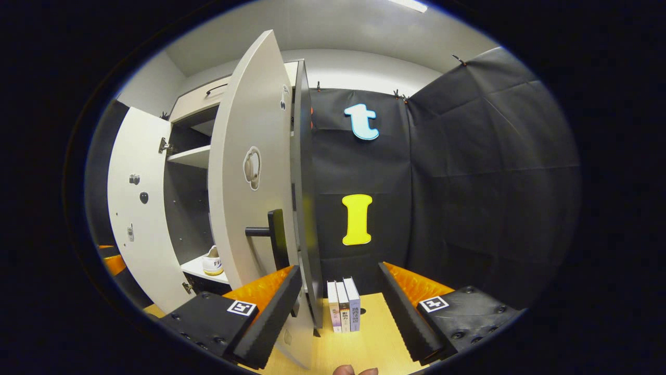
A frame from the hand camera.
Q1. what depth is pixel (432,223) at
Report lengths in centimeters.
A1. That's 78 centimeters.

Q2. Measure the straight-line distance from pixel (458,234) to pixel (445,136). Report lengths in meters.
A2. ~0.55 meters

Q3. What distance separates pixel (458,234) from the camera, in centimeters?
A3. Around 60 centimeters.

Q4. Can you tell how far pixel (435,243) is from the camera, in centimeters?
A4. Depth: 74 centimeters.

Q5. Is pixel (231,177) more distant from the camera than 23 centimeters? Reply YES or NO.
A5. NO.

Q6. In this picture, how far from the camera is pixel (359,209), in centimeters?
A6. That's 91 centimeters.

